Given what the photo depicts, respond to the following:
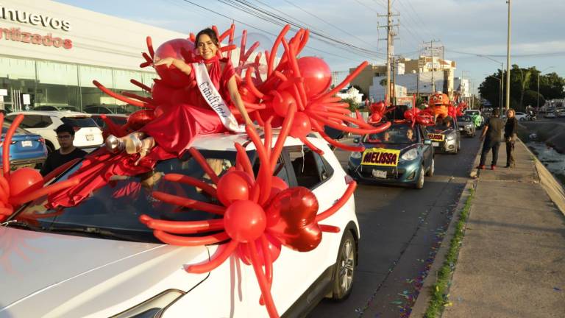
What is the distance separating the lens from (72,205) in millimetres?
3129

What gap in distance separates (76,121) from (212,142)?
12.1 m

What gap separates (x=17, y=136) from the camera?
1002 centimetres

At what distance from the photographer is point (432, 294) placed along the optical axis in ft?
13.8

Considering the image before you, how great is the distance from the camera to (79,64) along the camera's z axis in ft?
74.5

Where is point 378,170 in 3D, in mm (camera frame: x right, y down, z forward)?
(2068, 246, 9992)

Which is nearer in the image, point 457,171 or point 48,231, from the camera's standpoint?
point 48,231

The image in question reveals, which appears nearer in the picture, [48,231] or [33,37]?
[48,231]

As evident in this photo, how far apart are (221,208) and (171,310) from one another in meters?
0.68

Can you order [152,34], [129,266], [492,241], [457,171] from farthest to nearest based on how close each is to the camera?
1. [152,34]
2. [457,171]
3. [492,241]
4. [129,266]

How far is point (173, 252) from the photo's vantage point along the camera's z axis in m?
2.43

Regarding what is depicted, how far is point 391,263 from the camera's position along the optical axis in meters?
5.50

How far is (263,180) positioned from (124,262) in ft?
2.65

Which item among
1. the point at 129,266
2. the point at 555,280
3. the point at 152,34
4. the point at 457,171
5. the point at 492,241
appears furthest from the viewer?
the point at 152,34

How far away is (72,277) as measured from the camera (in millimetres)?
2154

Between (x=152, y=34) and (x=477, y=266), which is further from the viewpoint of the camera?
(x=152, y=34)

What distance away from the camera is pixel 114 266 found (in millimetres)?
2246

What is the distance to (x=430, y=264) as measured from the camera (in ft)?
17.5

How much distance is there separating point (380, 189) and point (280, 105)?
6.79 meters

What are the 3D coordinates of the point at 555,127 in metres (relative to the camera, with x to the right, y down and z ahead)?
(20.31, -2.32, 34.47)

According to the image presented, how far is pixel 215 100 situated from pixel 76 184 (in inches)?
49.0

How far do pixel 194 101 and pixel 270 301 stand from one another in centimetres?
220

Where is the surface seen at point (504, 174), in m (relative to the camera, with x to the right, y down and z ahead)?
(5.43, 0.37, 11.34)
